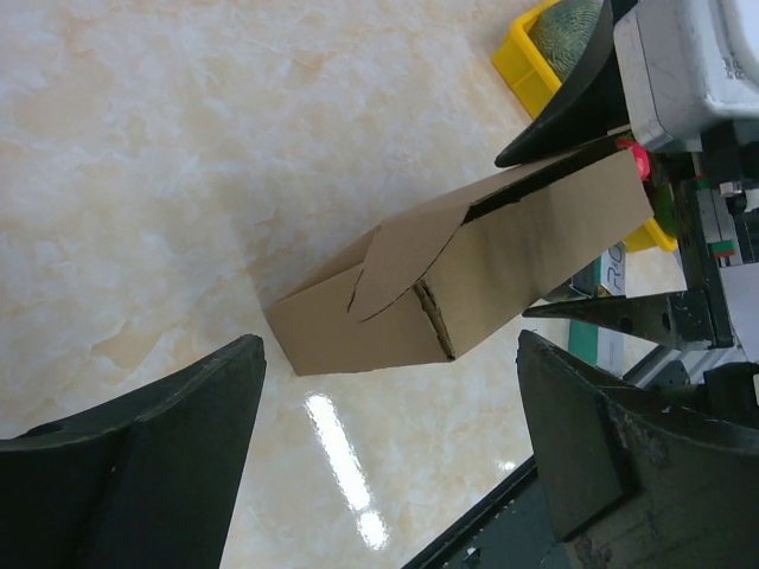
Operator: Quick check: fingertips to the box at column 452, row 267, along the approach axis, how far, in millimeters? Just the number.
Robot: 72
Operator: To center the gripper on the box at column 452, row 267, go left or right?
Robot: right
